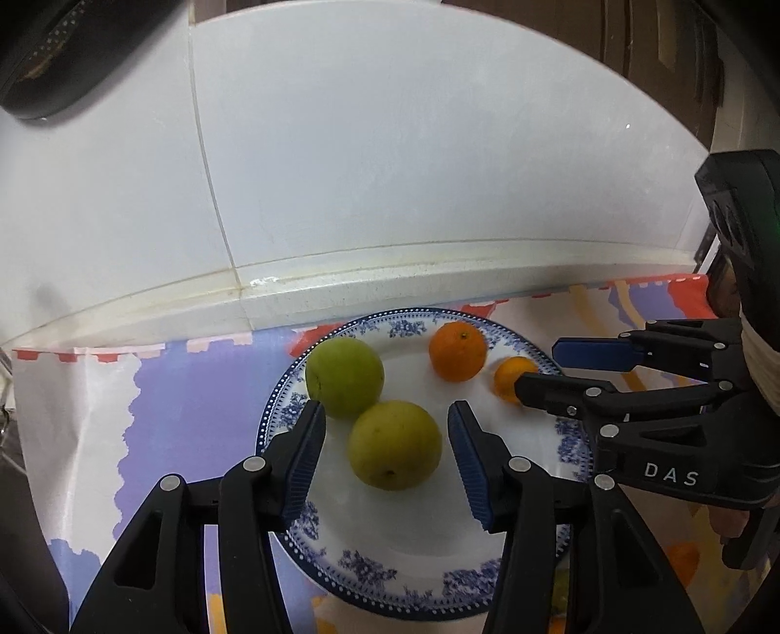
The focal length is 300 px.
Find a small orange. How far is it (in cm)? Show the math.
Location: (458, 346)
Opposite edges: (458, 322), (458, 382)
Size in pixels = 382 - 322 = 60 px
True size ≈ 4.1 cm
Distance from the camera = focal length * true size / size in pixels = 300 * 4.1 / 60 = 20.5 cm
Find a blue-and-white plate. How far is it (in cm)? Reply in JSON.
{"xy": [410, 553], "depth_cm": 12.7}
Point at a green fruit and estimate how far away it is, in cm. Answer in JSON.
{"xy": [394, 450], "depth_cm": 13.1}
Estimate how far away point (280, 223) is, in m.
0.19
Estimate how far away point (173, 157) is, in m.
0.13
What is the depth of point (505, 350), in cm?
21.9
